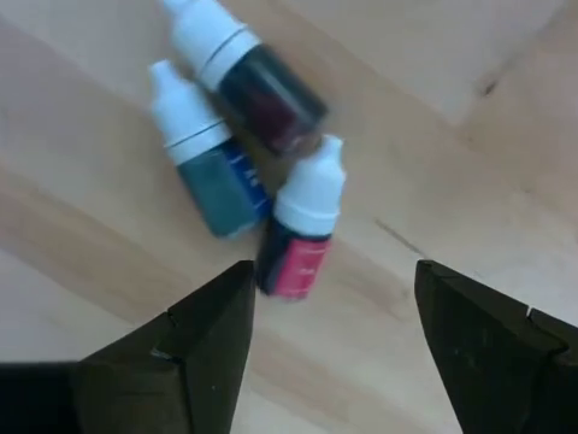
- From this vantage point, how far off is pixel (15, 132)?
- 12.7 cm.
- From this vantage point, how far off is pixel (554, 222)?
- 10.9 cm.
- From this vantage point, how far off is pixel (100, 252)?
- 14.1 cm.
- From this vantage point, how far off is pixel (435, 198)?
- 11.2 cm.
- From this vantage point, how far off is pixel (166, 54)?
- 10.9 cm.
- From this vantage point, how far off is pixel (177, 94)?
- 9.9 cm.
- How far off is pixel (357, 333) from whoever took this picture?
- 13.5 cm.
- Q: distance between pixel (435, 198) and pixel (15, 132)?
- 13.3 cm.
